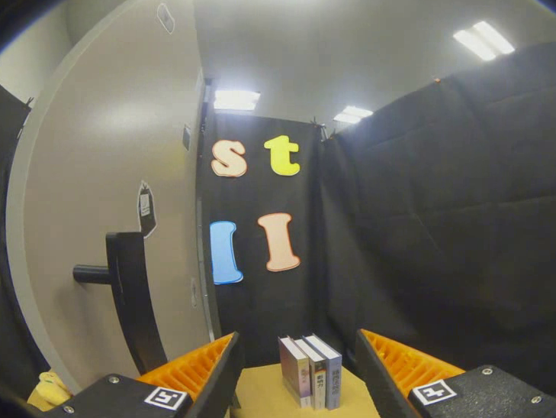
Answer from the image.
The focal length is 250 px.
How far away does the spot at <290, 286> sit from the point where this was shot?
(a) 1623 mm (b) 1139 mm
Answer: b
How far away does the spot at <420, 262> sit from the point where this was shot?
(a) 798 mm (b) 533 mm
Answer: a
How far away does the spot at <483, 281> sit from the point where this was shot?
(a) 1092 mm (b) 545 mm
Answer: b
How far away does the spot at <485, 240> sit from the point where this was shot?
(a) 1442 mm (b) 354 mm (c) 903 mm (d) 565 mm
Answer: d
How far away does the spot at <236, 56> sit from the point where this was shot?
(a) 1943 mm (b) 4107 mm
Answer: a
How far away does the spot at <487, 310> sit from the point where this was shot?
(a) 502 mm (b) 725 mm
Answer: a
